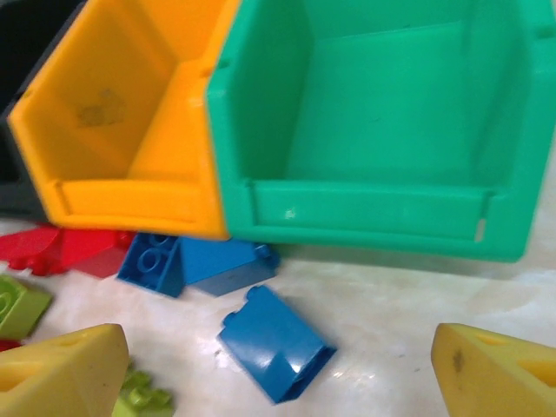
Cutting a strip off one side of this photo to lose the blue lego seen at (271,342) but keep the lime green lego seen at (23,303), which side should I cut, left or right? Return JSON. Answer: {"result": "right"}
If x increases rightward in the image, is the image x of the lime green lego seen at (23,303) minus the image x of the blue lego seen at (271,342) negative or positive? Return JSON. Answer: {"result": "negative"}
